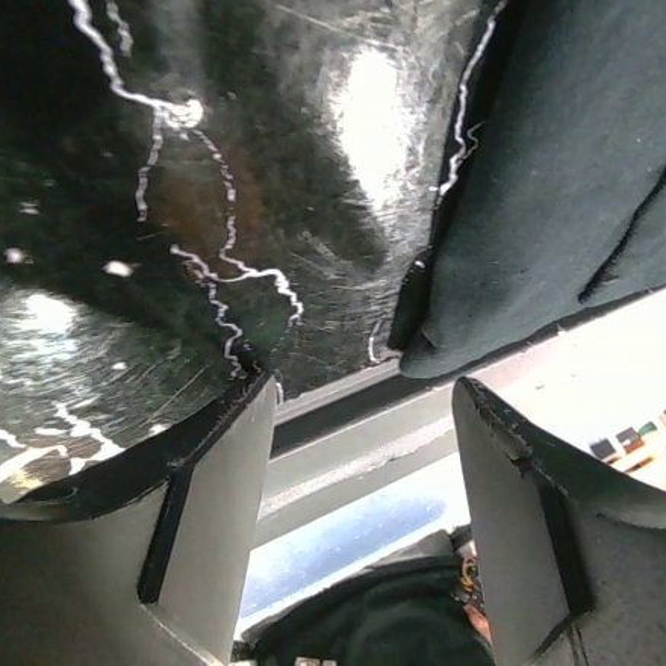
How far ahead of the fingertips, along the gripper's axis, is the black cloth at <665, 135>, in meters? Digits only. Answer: 0.030
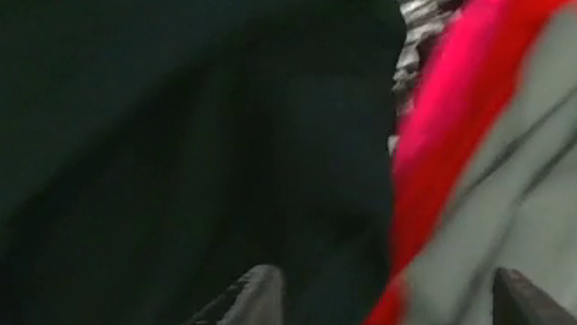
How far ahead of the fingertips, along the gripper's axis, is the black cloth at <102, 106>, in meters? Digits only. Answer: 0.084
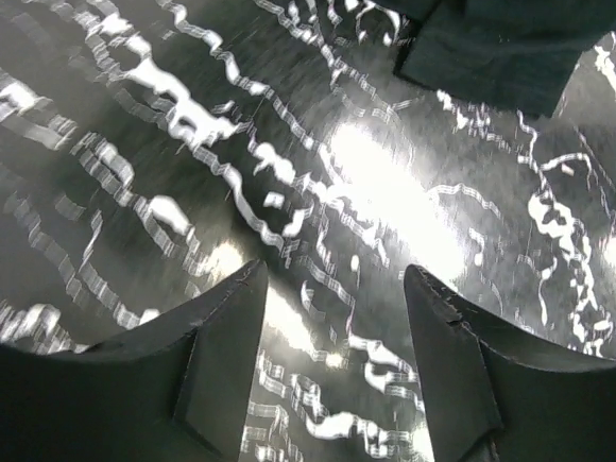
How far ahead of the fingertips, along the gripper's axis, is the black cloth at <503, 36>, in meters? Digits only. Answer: 0.188
